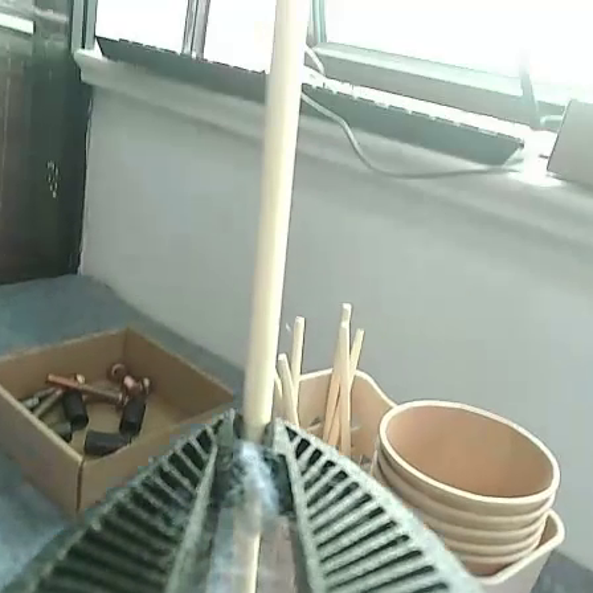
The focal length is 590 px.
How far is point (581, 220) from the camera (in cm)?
40.5
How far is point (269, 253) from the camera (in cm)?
11.1
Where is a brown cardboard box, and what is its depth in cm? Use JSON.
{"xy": [185, 397], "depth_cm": 54.3}
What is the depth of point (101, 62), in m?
0.653
